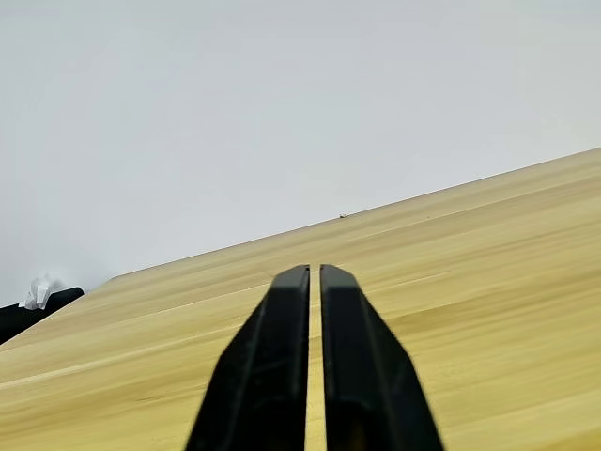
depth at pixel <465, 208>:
18.5 inches
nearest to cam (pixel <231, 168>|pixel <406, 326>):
pixel <406, 326>
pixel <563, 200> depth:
16.0 inches
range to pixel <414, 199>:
22.5 inches
